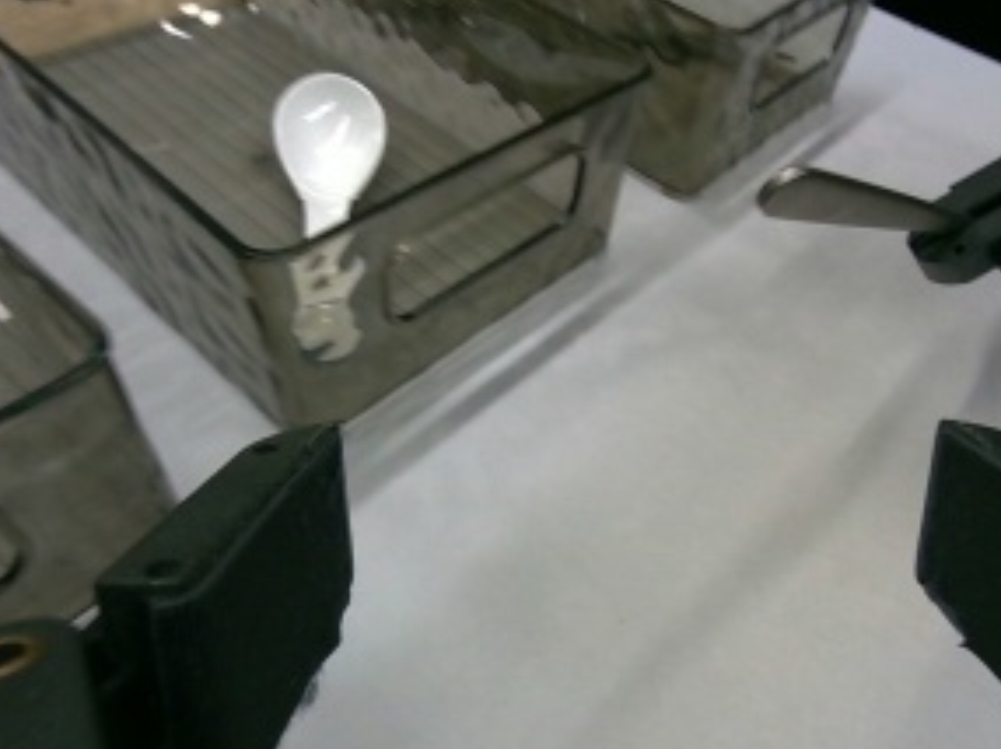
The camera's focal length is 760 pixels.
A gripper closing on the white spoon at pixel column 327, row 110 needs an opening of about 4 centimetres.
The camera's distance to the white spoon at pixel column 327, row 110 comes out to 30 centimetres.
